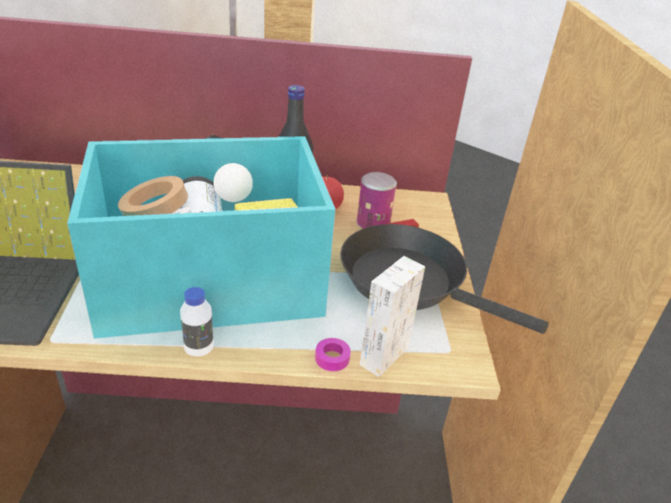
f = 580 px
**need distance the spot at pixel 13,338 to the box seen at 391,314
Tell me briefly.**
About 58.6 centimeters, straight-line.

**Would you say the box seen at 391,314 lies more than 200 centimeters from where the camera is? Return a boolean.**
false

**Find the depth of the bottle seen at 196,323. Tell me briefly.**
87.8 centimeters, roughly.

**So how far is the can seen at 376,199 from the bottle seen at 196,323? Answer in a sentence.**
The distance is about 48.4 centimeters.

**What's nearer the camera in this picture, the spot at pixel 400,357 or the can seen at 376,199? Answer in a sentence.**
The spot at pixel 400,357 is closer.

